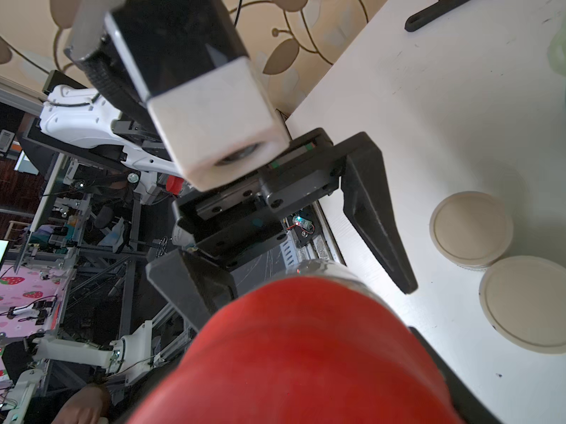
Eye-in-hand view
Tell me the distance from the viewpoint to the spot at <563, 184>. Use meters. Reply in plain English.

The distance between the lens and the spot at <563, 184> is 0.240 m.

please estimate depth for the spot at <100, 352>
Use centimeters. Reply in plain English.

The depth of the spot at <100, 352> is 96.4 cm.

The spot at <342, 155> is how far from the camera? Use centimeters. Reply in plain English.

Measured from the camera, the spot at <342, 155> is 14.0 cm away.

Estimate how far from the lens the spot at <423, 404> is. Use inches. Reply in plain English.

Along the camera's viewing axis, the spot at <423, 404> is 1.8 in out.

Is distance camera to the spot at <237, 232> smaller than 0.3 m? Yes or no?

yes

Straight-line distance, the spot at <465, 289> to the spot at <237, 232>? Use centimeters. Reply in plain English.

The straight-line distance between the spot at <465, 289> and the spot at <237, 232> is 30.6 cm.

